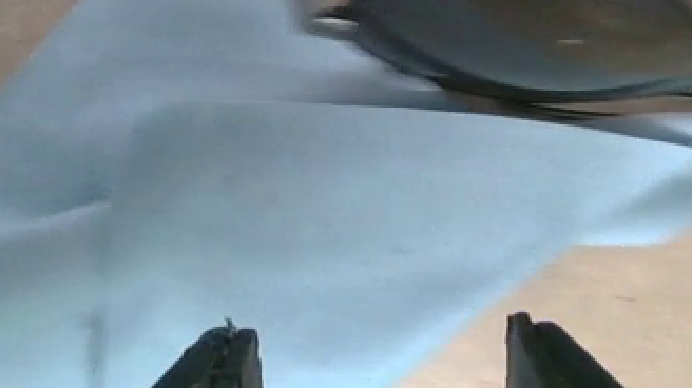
Compared with the jaws, is the light blue cloth at pixel (190, 163) on the left or the right? -> Left
Compute the distance along the gripper's forward axis from the finger tips to the light blue cloth at pixel (190, 163). [millimetres] -> 44 millimetres
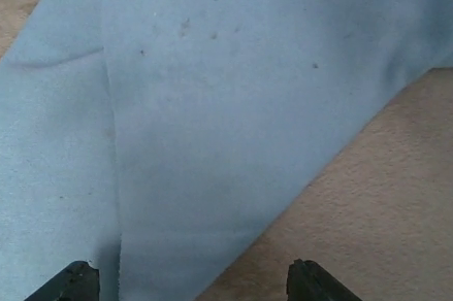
Compute the distance along the gripper's forward axis from the finger tips to the light blue cloth at pixel (171, 102). [millimetres] -> 24 millimetres
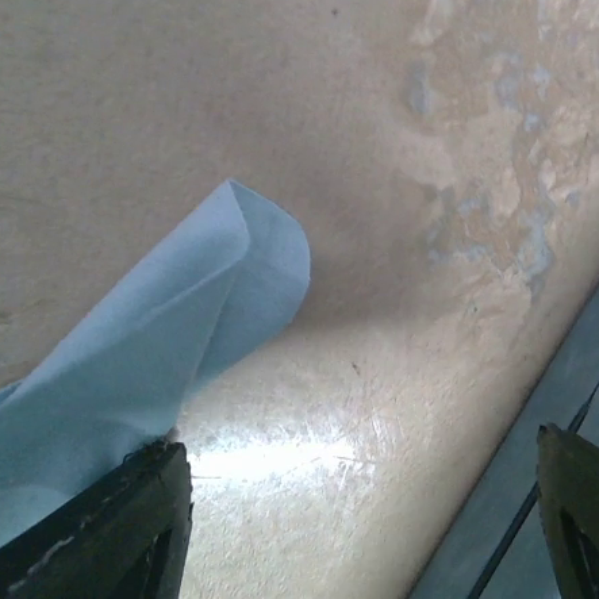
Compute the distance along the gripper's forward axis from the finger tips to the light blue cloth at pixel (222, 284). [millimetres] -> 11 millimetres
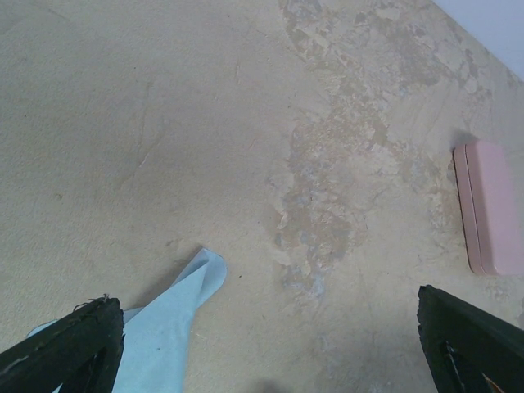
Compute the distance along the gripper's forward axis from the finger tips to the pink case at pixel (492, 229). [millimetres] -> 239 millimetres
